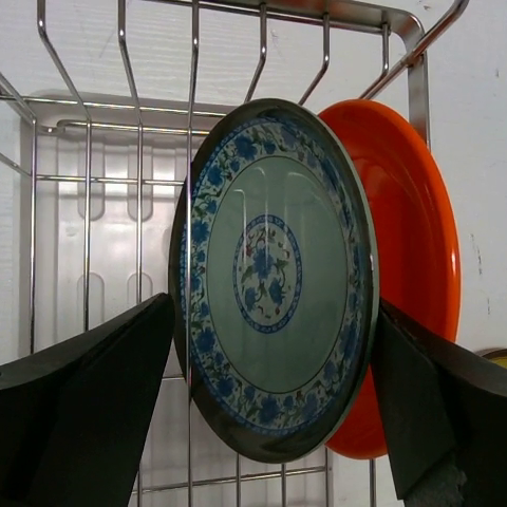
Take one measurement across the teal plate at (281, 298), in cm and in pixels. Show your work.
True span ≈ 14.1 cm
Opposite edges: (274, 99), (274, 462)
Span in the image = 462 − 99 = 363 px
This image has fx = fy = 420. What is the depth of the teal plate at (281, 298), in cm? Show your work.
Distance from the camera = focal length × true span / span in the image = 420 × 14.1 / 363 = 16.3 cm
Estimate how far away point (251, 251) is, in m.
0.197
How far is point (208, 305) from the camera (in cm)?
22.7
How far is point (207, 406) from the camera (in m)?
0.205
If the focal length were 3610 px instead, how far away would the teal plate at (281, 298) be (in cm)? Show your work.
Distance from the camera = focal length × true span / span in the image = 3610 × 14.1 / 363 = 140.2 cm
